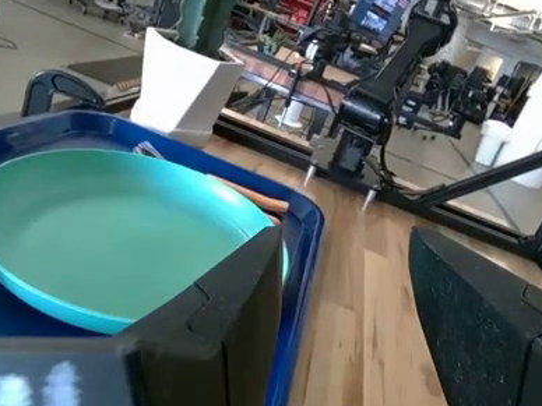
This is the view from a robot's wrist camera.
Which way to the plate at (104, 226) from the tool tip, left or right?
Left.

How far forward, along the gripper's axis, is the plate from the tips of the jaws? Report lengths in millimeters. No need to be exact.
265 millimetres.

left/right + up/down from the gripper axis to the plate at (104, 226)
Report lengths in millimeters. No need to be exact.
Left 196 millimetres; down 130 millimetres.

